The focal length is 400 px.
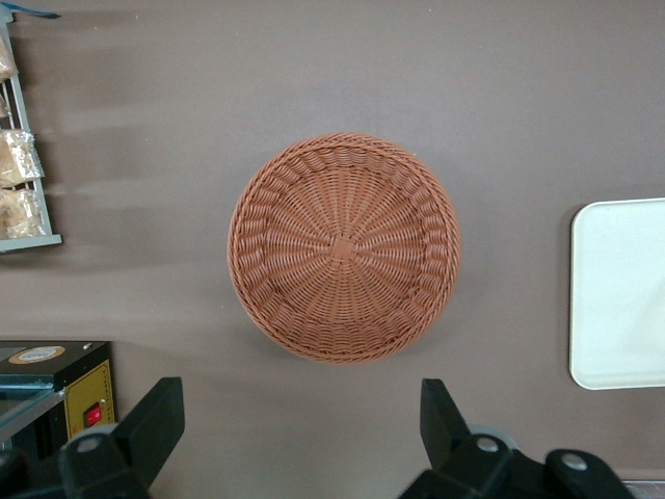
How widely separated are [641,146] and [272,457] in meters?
0.679

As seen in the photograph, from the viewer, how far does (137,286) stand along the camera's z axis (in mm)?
580

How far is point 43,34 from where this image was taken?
536 millimetres

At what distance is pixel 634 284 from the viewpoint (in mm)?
553

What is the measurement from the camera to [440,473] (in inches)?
3.44

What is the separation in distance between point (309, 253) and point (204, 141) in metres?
0.208

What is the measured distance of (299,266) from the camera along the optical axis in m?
0.554

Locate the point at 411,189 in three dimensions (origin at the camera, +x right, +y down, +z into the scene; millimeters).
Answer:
(98, -84, 517)

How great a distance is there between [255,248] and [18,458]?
444 millimetres

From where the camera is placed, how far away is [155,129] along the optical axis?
54.8 centimetres

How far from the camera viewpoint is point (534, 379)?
1.899 feet

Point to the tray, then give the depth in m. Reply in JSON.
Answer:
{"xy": [622, 300], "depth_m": 0.557}

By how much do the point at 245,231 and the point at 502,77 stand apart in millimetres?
390

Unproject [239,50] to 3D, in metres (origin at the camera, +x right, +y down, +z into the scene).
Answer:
(-0.127, -0.270, 0.530)

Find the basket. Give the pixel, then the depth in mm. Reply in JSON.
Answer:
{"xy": [344, 246], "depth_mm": 546}

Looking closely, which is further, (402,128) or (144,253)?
(144,253)

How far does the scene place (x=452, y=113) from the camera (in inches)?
20.93
